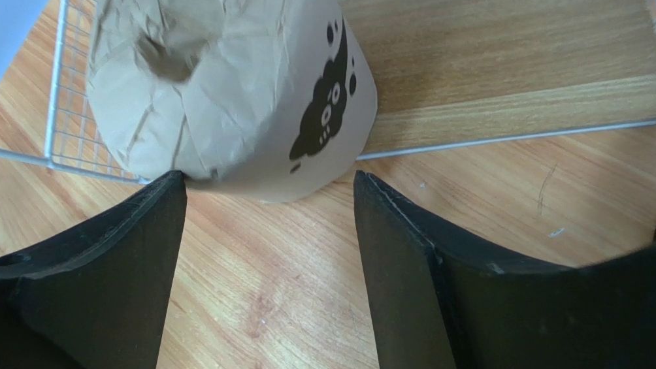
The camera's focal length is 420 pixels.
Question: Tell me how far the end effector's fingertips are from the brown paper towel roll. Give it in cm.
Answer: 4.9

